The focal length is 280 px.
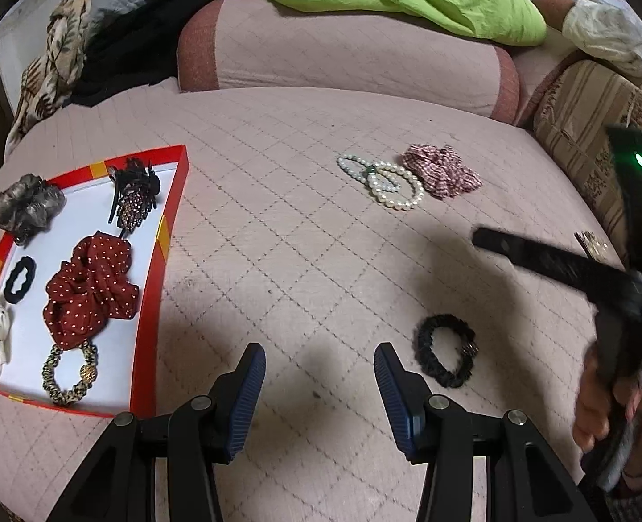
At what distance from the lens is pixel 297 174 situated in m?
0.28

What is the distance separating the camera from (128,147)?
0.984 ft

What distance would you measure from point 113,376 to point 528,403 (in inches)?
12.76

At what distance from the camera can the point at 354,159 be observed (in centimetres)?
30.4

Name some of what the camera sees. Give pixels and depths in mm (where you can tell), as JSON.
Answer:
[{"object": "pink bolster", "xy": [345, 55], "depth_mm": 427}, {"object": "leopard tie", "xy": [69, 373]}, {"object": "small black tie", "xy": [19, 279]}, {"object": "black scrunchie", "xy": [446, 355], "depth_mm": 184}, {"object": "grey scrunchie", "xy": [28, 205]}, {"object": "striped cushion", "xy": [590, 128]}]

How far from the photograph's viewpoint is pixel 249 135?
0.32m

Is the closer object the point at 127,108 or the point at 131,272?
the point at 131,272

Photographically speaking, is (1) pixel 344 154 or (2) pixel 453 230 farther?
(1) pixel 344 154

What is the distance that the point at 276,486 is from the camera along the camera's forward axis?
12.0 cm

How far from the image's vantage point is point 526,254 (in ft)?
0.39

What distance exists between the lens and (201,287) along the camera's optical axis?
0.20m

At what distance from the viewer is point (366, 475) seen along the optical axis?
12.9 centimetres

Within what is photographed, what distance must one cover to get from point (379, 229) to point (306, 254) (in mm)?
75

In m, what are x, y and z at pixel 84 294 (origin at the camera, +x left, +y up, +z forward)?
(0.161, -0.019, 0.135)

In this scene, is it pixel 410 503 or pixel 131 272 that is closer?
pixel 410 503

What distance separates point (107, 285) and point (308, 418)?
0.535 ft

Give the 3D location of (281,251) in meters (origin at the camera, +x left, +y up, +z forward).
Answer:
(0.032, 0.008, 0.222)

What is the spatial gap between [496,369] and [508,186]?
0.929ft
